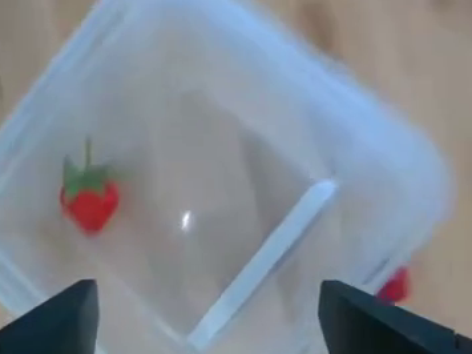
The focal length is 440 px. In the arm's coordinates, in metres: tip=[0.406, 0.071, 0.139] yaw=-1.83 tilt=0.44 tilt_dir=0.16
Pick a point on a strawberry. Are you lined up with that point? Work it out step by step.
Strawberry: at (89, 197)
Spot straight below the gripper: (244, 266)
Gap right in the picture ~ -0.089 m
Gap up in the picture ~ 0.039 m
Picture right, in the arm's axes = (cos(yaw), sin(yaw)) = (cos(-1.83), sin(-1.83)) = (-0.256, -0.967)
Picture up, in the arm's axes = (-sin(yaw), cos(yaw)) = (0.967, -0.256)
Move = gap right * picture right + gap up * picture up = -0.089 * (-0.256, -0.967) + 0.039 * (0.967, -0.256) = (0.060, 0.076) m
New position = tip + move = (0.406, 0.071) + (0.060, 0.076) = (0.466, 0.147) m
Distance to move = sqrt(0.060**2 + 0.076**2) = 0.097 m
Lined up (within 0.02 m)? 0.097 >= 0.02, so no
